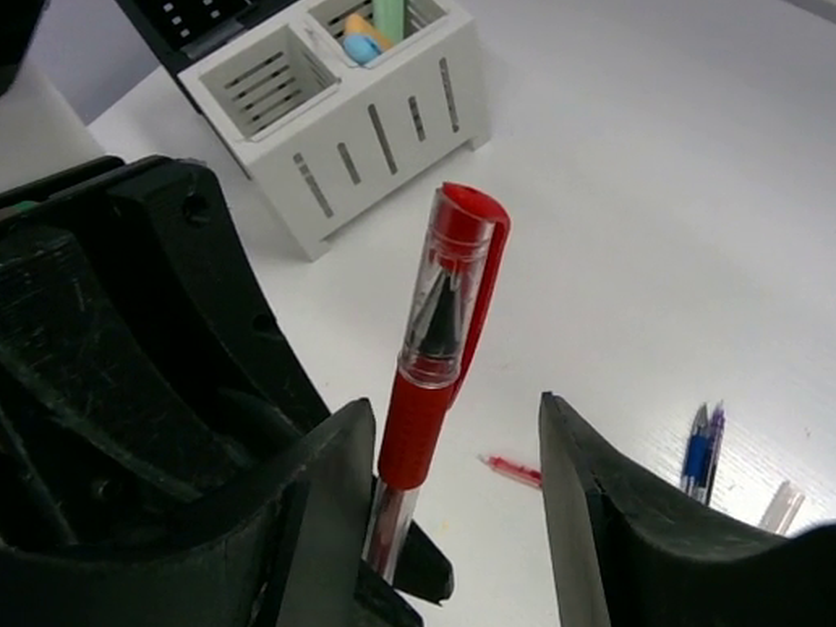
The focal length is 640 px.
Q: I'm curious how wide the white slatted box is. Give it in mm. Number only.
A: 185
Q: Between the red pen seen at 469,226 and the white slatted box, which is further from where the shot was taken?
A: white slatted box
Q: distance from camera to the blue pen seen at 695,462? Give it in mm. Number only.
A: 428
